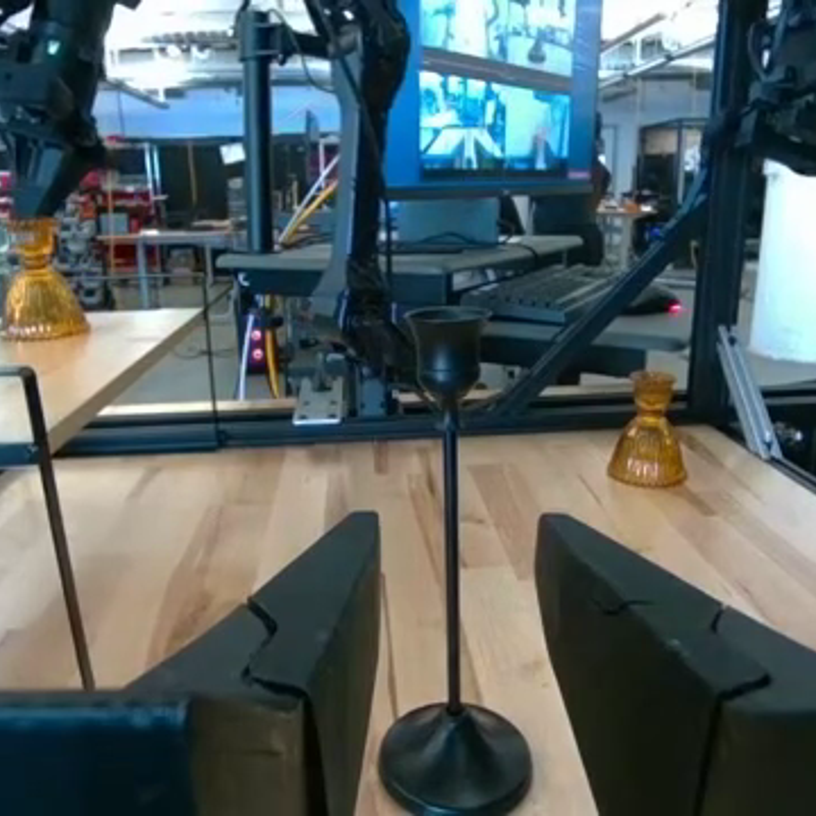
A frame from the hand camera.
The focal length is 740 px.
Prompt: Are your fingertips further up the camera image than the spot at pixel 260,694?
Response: yes

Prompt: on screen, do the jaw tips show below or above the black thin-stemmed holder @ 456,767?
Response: above

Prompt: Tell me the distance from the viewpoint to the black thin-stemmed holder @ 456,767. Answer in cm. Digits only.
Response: 30

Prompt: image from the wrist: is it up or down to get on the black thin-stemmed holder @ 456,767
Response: down

